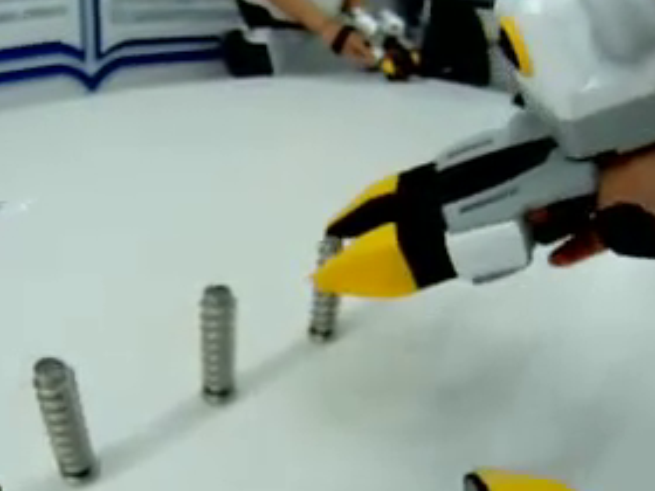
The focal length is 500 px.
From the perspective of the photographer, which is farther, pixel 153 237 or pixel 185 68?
pixel 185 68

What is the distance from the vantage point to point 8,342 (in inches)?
9.12

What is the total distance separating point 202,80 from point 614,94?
2664mm

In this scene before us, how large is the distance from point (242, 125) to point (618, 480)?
709mm

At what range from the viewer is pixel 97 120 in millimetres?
755

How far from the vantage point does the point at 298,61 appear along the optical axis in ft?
4.943

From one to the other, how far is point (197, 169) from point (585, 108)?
0.443 metres

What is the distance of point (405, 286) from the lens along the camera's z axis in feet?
0.710

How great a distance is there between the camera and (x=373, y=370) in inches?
10.03

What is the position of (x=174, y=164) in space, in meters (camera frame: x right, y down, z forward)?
(-0.174, -0.094, 0.547)

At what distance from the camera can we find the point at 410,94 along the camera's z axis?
50.07 inches

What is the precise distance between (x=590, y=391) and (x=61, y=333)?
305 mm

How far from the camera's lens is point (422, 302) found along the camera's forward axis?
12.72 inches

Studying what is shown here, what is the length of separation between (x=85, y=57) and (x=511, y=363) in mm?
2288

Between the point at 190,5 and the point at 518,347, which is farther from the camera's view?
the point at 190,5

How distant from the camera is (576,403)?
24.1cm

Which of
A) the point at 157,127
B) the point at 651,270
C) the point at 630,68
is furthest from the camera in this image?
the point at 157,127

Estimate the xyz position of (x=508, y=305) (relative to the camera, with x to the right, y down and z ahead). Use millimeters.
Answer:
(128, 40, 331)

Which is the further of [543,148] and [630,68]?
[543,148]

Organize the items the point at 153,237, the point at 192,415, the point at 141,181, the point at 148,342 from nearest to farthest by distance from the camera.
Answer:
1. the point at 192,415
2. the point at 148,342
3. the point at 153,237
4. the point at 141,181

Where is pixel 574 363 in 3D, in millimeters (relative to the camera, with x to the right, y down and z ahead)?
(154, 69, 273)

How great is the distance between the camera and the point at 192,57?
7.967 ft

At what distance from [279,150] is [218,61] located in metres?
2.203
